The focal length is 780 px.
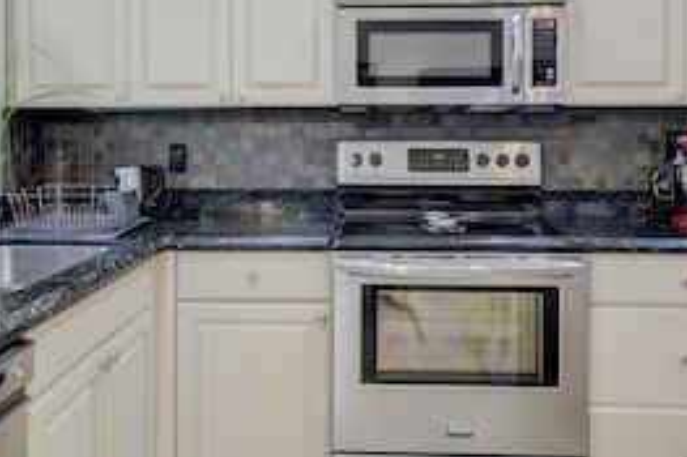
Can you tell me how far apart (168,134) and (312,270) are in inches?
36.5

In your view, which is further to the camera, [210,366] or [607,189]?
[607,189]

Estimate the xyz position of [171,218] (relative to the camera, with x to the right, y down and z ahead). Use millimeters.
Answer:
(-662, -49, 2958)

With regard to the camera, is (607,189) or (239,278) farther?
(607,189)

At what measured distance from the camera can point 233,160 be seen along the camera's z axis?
2992 mm

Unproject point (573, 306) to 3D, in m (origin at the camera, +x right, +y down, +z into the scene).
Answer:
(0.69, 0.22, 2.40)

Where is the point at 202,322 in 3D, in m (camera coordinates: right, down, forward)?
(-0.45, 0.28, 2.47)

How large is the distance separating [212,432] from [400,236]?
852mm

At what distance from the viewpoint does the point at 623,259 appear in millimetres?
2423

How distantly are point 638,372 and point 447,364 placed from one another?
0.59 meters

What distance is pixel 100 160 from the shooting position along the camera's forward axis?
3.00 m

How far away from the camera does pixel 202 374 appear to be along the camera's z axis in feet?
8.18

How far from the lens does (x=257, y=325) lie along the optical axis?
248cm

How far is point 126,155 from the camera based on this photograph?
2992 millimetres

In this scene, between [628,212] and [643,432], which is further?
[628,212]

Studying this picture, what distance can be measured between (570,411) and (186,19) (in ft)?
5.88

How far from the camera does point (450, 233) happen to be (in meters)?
2.56

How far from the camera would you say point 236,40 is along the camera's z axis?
2653mm

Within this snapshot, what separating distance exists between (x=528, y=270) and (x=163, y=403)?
1.20 meters

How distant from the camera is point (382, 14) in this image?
2.56 m

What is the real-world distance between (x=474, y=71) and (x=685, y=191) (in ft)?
2.87
